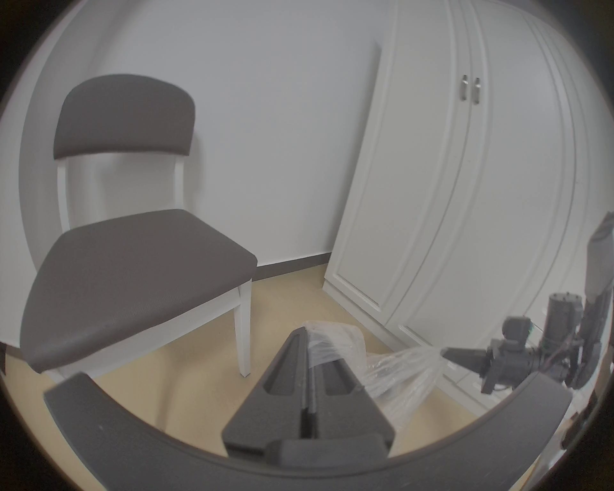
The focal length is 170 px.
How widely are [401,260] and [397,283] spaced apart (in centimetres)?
9.1

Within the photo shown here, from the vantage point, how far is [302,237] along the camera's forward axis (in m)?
0.961

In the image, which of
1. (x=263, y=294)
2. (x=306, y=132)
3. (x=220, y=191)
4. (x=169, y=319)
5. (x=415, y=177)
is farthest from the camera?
(x=263, y=294)

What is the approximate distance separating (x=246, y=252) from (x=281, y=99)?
64.7 cm

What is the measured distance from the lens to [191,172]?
470 millimetres

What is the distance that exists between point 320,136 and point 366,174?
1.003 ft

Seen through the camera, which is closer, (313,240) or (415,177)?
(415,177)

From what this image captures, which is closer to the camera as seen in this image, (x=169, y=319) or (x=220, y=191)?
(x=169, y=319)

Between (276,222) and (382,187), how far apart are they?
50.5cm

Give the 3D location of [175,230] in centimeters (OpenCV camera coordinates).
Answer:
(-26.8, -3.4, 28.2)

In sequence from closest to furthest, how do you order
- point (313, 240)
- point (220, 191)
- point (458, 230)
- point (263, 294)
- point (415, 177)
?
point (458, 230)
point (415, 177)
point (220, 191)
point (263, 294)
point (313, 240)

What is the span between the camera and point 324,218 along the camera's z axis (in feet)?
3.302

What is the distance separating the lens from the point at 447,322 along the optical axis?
436 mm

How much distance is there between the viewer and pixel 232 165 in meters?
0.551

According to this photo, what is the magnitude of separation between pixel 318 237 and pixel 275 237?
0.320m

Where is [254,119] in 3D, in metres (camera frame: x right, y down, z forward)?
(-0.197, -0.477, 0.507)

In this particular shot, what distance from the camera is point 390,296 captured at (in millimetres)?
612

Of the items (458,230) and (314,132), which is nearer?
(458,230)

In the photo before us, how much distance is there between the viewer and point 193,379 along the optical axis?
355 mm

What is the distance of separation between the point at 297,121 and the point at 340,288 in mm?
808

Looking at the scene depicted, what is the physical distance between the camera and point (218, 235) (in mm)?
310

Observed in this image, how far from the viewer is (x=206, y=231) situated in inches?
12.34

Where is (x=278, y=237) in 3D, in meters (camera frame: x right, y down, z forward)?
(-0.146, -0.048, 0.852)
